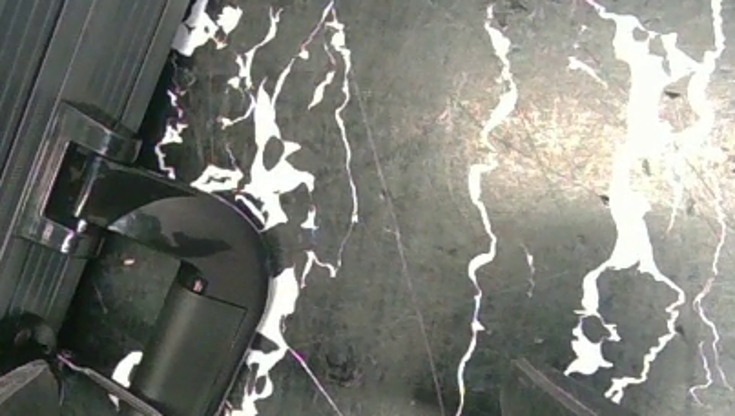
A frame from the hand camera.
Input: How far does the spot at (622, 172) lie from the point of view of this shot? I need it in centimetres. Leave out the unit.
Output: 20.7
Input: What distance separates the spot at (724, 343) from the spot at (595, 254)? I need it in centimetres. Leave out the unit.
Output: 3.7
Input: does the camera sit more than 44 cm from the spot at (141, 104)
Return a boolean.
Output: false
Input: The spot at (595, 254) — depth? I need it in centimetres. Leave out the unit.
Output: 20.8
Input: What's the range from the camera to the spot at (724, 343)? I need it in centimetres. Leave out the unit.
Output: 20.0
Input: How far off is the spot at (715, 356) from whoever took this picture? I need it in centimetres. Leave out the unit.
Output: 20.0
